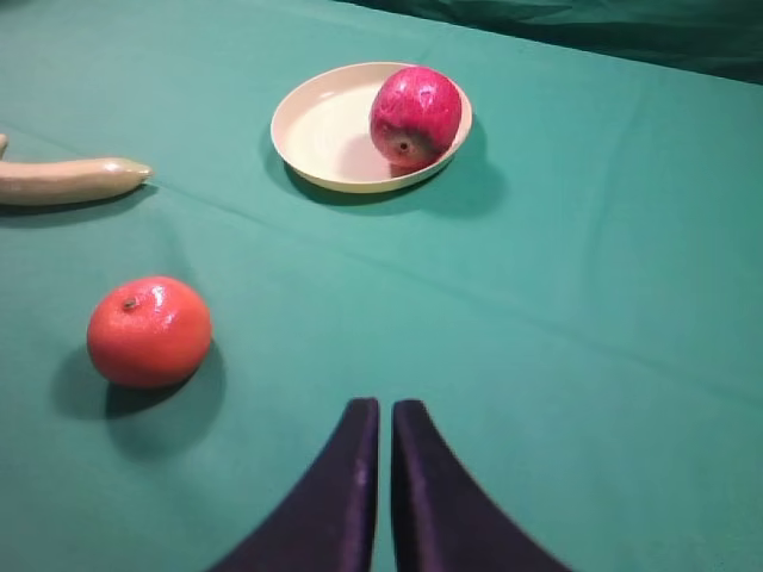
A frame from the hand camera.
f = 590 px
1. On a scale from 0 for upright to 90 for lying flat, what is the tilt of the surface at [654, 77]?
About 90°.
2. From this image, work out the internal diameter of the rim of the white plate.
About 171 mm.
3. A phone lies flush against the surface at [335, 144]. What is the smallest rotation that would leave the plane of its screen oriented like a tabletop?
About 1°.
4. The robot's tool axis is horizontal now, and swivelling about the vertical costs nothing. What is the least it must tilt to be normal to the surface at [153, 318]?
About 71°.
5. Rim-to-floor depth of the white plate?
About 17 mm.
